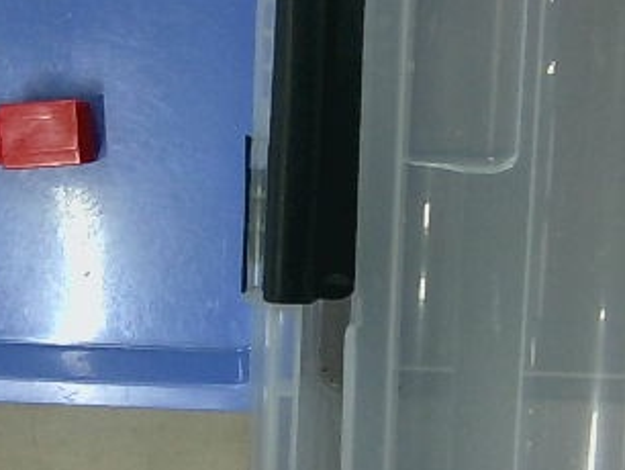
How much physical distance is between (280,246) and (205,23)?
0.199 meters

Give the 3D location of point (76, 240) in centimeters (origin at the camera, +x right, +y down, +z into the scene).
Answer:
(-12.0, 0.3, 47.8)

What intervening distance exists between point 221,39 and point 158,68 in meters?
0.035

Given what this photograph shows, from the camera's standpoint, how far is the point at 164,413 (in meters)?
0.491

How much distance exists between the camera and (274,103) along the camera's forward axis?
0.998ft

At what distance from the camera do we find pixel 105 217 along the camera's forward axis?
0.478 m

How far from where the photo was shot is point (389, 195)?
0.306 m

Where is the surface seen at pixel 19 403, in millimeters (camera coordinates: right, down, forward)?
(-151, 87, 488)

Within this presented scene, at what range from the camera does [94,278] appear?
481 mm

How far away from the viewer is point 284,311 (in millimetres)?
312

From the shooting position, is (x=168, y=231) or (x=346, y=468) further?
(x=168, y=231)

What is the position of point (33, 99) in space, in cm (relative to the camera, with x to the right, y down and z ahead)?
(-13.9, -6.8, 46.9)

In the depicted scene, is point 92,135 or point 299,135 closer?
point 299,135

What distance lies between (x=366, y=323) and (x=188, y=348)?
195 millimetres

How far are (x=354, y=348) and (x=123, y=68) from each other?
0.225 meters

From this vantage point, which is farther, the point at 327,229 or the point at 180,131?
the point at 180,131

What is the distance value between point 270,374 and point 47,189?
0.689ft

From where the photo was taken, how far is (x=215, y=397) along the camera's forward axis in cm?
46.5

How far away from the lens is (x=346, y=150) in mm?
308

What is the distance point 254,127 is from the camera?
1.034 ft

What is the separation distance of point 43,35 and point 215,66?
8.6 cm
